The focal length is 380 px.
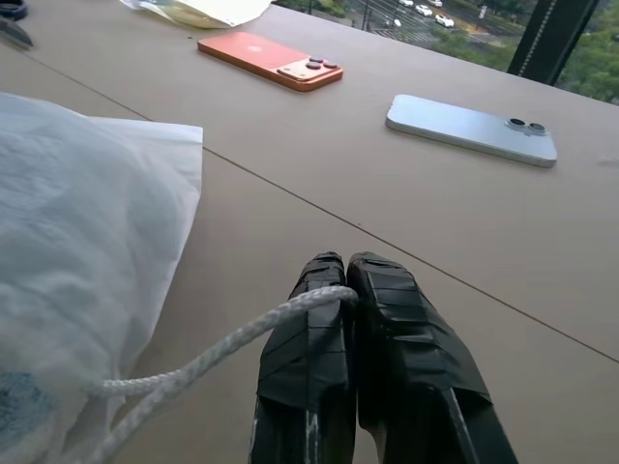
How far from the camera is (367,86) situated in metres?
0.366

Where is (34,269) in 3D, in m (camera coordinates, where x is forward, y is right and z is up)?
(0.093, -0.067, -0.009)

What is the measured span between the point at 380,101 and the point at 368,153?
0.319ft

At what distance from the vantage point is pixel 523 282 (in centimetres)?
19.0

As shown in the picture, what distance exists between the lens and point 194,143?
23.5cm

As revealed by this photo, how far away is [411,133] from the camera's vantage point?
30.5 cm

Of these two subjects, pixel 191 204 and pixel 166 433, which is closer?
pixel 166 433

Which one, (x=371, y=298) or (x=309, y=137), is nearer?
(x=371, y=298)

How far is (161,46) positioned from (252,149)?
0.760ft

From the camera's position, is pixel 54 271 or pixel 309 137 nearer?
pixel 54 271

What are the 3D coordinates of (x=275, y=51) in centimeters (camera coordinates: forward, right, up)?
(39.3, -3.1, 18.7)

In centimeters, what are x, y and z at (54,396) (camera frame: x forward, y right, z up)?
(9.3, -6.2, -4.0)

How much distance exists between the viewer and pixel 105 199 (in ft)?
0.408

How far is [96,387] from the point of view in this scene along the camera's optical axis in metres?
0.099

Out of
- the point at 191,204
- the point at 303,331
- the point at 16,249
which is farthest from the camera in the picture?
the point at 191,204

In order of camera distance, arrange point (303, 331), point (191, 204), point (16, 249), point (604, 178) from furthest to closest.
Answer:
point (604, 178), point (191, 204), point (16, 249), point (303, 331)

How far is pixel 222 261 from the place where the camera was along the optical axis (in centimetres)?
18.3

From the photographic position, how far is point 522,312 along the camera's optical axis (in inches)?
6.93

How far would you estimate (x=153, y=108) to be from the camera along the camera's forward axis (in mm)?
291

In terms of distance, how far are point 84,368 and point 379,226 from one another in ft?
0.510

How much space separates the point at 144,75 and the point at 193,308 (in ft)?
0.878

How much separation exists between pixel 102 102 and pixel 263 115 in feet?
0.409

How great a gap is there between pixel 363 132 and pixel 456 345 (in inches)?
9.85
